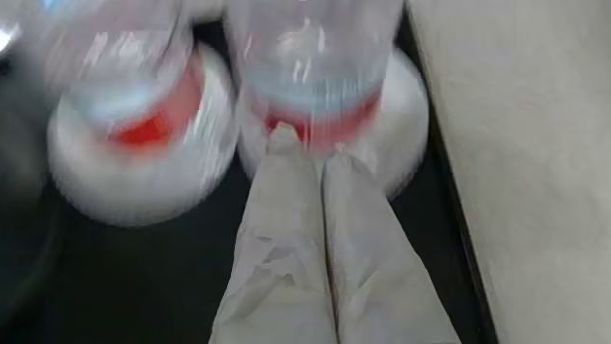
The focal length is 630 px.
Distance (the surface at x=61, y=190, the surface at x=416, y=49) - 19.9 cm
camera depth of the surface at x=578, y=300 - 28.7 cm
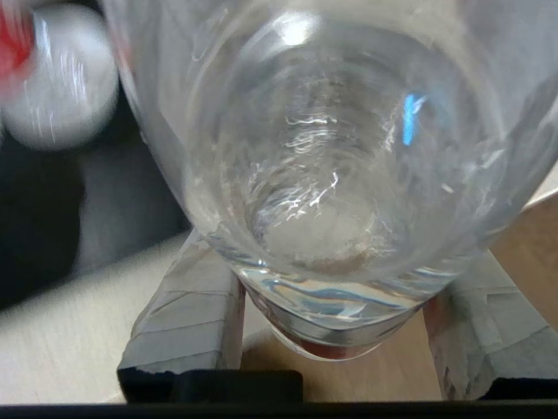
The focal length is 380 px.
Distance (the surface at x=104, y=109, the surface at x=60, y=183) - 6.1 cm
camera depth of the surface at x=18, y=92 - 27.7 cm
